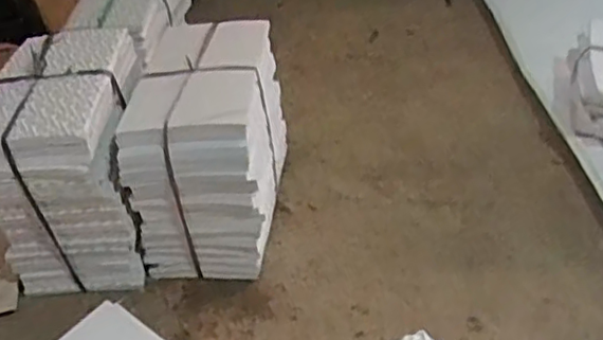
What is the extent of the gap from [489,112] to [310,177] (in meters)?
0.341

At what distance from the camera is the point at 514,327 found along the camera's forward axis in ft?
2.567

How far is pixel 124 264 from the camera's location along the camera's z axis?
33.56 inches

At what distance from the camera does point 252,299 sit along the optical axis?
33.00 inches

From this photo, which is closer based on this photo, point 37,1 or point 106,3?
point 106,3

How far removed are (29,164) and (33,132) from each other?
0.037 meters

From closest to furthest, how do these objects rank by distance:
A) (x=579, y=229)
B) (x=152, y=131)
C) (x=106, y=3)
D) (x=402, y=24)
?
1. (x=152, y=131)
2. (x=579, y=229)
3. (x=106, y=3)
4. (x=402, y=24)

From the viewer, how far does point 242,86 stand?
807 millimetres

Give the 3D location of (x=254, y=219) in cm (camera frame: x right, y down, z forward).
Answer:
(-5.6, 6.0, 80.4)

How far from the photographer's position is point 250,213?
79.7 centimetres

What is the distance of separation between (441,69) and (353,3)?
35.6 cm

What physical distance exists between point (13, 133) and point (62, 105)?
0.068 metres

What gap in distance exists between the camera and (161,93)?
31.56 inches

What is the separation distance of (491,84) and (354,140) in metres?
0.271

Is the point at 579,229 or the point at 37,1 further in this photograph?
the point at 37,1

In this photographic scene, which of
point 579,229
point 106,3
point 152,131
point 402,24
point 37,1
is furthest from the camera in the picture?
point 402,24

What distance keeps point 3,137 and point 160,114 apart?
0.560 feet

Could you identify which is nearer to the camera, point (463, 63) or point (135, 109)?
point (135, 109)

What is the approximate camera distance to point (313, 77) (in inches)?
51.09

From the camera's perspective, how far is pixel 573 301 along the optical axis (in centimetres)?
79.5

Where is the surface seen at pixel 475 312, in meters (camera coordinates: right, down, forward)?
(0.207, 0.170, 0.802)

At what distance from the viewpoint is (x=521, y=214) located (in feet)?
3.062

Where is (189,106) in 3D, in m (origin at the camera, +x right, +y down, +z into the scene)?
(-0.129, -0.073, 0.772)
